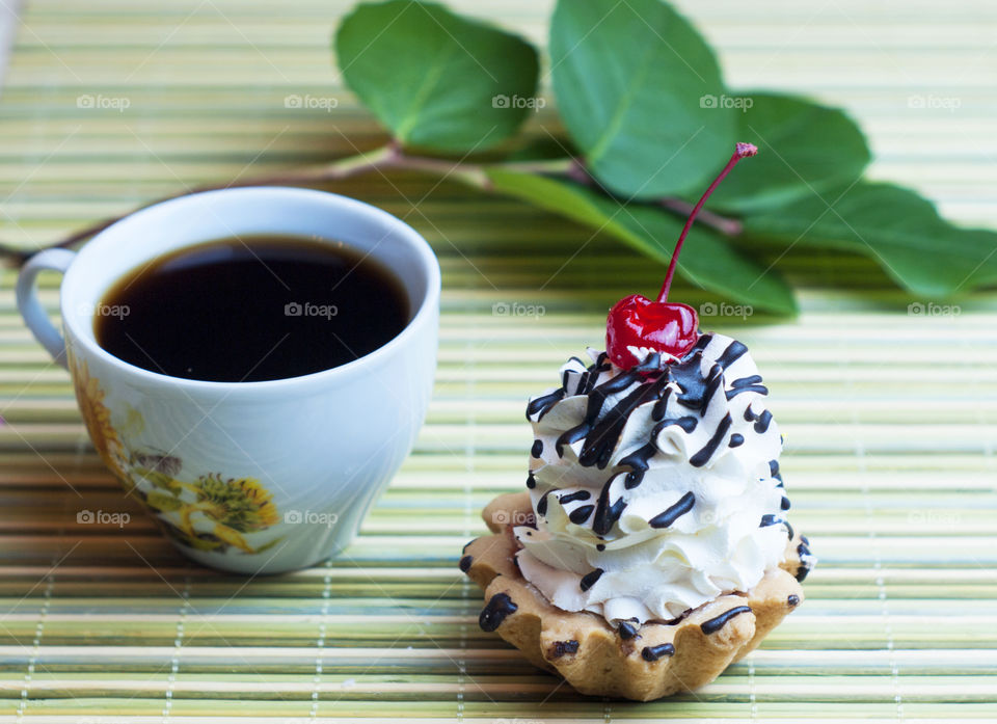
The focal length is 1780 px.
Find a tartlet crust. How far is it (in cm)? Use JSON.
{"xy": [600, 642], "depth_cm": 35.0}
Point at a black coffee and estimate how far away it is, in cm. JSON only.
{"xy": [252, 310], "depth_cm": 39.1}
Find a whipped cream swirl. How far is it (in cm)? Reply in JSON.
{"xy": [653, 485], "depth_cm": 35.4}
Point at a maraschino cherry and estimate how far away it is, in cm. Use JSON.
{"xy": [659, 314], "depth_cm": 36.1}
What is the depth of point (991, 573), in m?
0.39
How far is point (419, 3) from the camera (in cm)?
48.1
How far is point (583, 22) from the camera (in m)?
0.47
